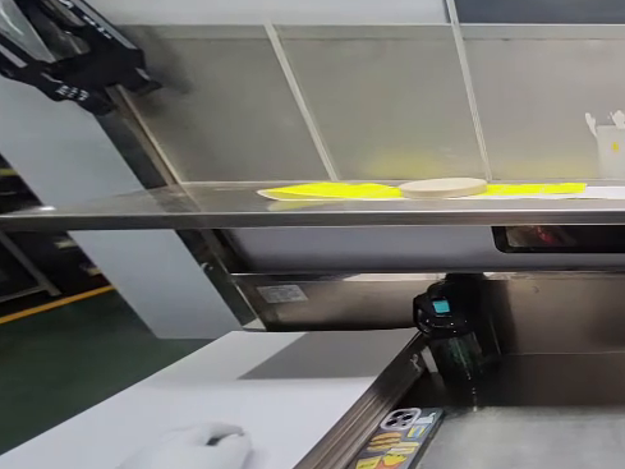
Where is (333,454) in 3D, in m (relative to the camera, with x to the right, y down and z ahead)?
(-0.006, 0.348, 0.597)

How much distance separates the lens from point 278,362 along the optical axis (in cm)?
374.5

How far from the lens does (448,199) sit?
561 mm

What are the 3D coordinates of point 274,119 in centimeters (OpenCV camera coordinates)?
(-4.3, -20.2, 78.6)

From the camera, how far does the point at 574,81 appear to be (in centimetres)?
51.5

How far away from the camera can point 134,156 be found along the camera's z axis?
3.017 ft

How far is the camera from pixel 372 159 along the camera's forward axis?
73.0cm

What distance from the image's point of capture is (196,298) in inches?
41.97

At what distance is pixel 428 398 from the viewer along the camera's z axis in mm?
804

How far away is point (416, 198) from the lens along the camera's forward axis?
0.582 m

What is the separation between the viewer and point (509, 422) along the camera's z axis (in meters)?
0.580

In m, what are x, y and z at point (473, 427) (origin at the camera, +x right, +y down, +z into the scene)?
(0.159, 0.361, 0.605)
